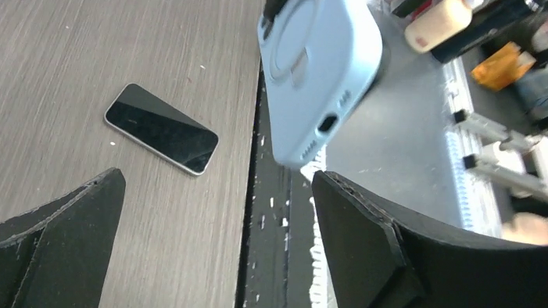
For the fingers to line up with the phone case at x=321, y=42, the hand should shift four centimetres right.
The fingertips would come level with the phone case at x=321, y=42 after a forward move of five centimetres.
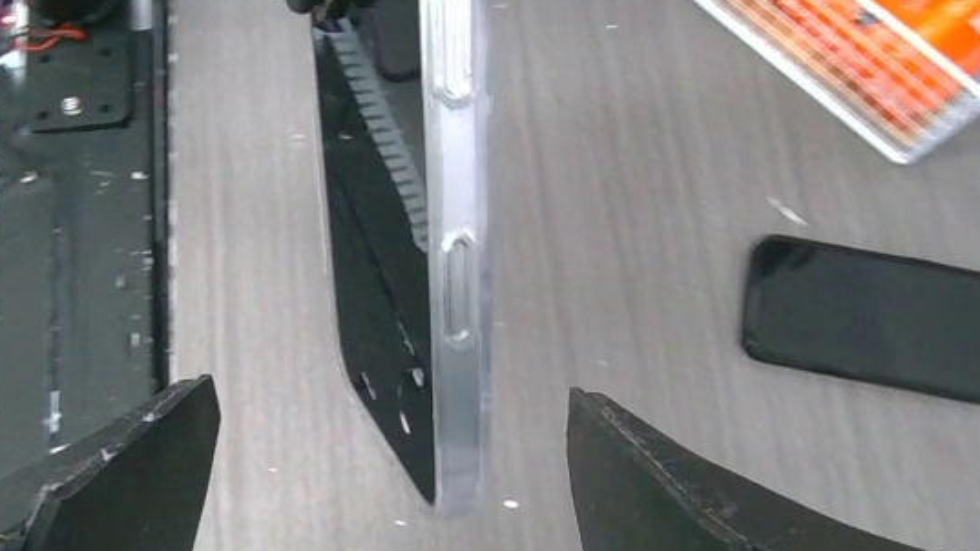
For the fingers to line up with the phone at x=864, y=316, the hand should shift twenty-six centimetres right.
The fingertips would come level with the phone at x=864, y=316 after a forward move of twenty centimetres.
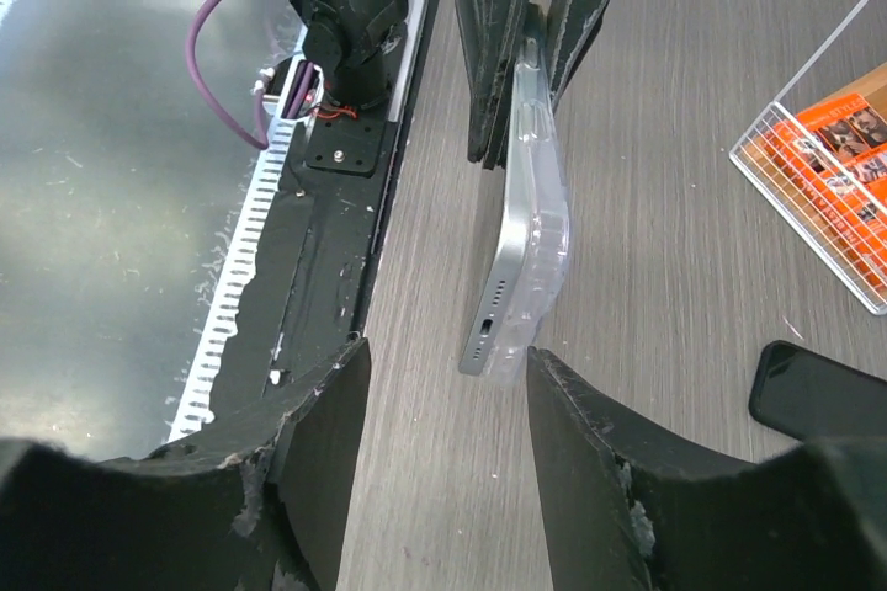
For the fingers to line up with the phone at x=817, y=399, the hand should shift thirty centimetres right.
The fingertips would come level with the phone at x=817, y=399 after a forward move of thirteen centimetres.
